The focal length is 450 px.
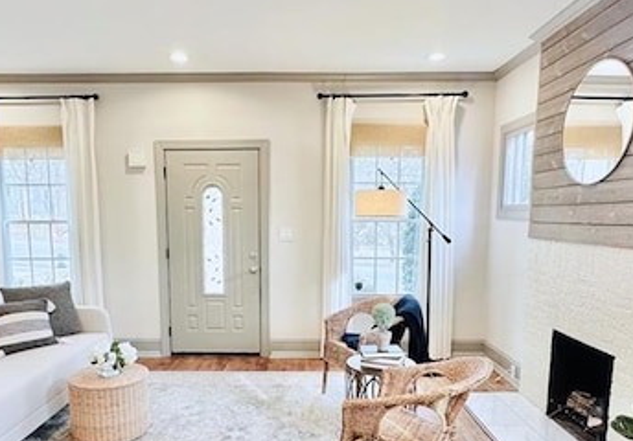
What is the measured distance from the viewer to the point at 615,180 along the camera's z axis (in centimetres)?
256

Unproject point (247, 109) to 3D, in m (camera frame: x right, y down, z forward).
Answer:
(-0.67, -1.06, 4.40)

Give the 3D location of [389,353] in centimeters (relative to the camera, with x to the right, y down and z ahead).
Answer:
(44, 83, 276)

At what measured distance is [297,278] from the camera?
4495 millimetres

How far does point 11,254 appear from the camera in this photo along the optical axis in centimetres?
447

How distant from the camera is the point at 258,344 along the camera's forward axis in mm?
4512

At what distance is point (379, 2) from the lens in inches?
114

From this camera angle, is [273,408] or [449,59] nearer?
[273,408]

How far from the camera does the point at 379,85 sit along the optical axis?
4.39 metres

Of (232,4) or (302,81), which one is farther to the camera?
(302,81)

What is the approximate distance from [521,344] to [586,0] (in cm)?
253

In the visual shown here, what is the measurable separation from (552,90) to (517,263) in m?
1.41

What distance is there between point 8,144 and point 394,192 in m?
3.73

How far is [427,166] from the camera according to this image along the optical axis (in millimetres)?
4324

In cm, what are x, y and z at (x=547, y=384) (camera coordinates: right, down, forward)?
(161, 116, 318)

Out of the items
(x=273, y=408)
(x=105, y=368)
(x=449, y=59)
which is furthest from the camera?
(x=449, y=59)

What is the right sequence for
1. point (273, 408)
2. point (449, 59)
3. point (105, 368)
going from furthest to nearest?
point (449, 59)
point (273, 408)
point (105, 368)

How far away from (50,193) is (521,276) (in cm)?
446

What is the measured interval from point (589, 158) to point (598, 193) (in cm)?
24

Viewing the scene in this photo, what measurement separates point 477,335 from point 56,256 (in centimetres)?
431

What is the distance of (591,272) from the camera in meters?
2.76

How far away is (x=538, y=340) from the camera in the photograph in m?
3.32

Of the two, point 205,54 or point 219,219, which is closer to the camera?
point 205,54
